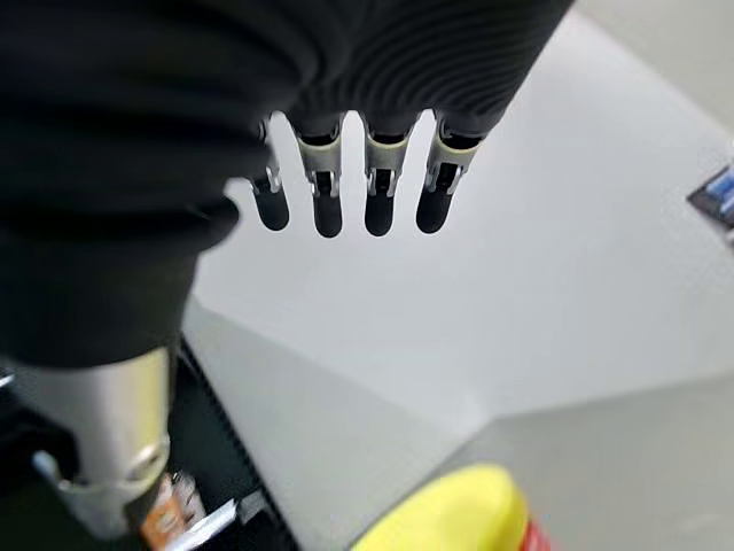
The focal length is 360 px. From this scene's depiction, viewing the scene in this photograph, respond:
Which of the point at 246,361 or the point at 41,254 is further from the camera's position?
the point at 246,361

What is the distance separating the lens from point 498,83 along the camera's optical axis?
0.247ft

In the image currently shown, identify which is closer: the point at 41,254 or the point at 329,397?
the point at 41,254

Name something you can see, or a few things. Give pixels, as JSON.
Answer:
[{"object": "yellow lid", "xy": [446, 524]}]

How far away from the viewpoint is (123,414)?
0.206 feet

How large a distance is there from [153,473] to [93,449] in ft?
0.043

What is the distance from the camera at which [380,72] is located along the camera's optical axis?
0.231 ft

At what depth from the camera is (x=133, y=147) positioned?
0.047 metres

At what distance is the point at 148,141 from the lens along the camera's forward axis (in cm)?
4.8

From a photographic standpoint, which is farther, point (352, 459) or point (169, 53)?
point (352, 459)

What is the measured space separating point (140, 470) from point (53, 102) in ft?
0.203

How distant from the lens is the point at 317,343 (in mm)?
650

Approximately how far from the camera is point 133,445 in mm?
66

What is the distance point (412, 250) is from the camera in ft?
2.128

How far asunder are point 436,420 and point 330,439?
185 millimetres

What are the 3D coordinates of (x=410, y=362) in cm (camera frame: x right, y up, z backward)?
(10.6, -12.1, -63.4)

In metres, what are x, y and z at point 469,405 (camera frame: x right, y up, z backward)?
(0.201, -0.189, -0.607)

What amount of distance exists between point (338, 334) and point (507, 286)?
30.3 centimetres
